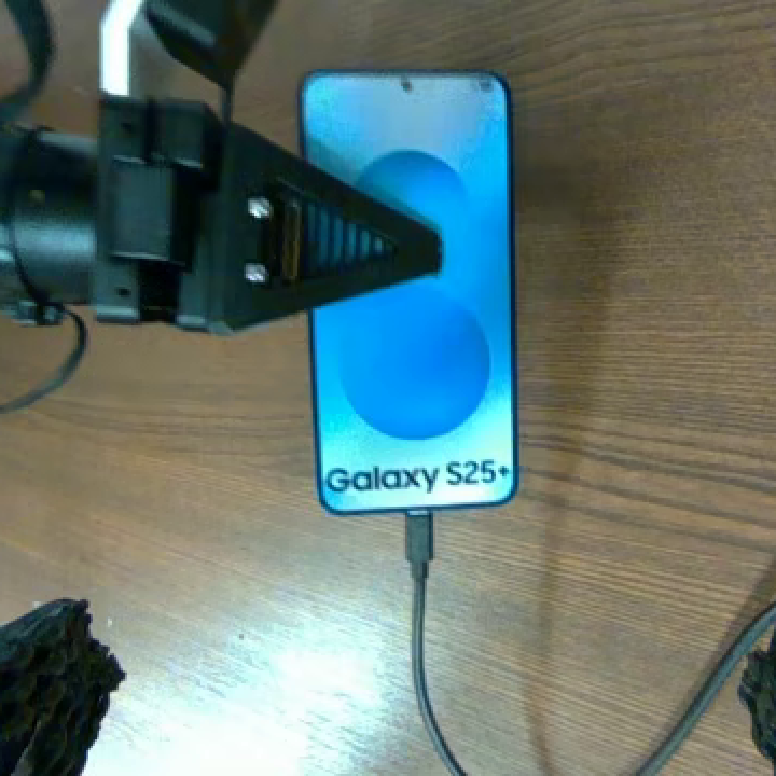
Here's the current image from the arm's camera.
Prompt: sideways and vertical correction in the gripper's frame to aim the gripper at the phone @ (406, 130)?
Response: left by 1.1 cm, up by 5.1 cm

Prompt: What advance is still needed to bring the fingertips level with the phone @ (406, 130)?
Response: 18.2 cm

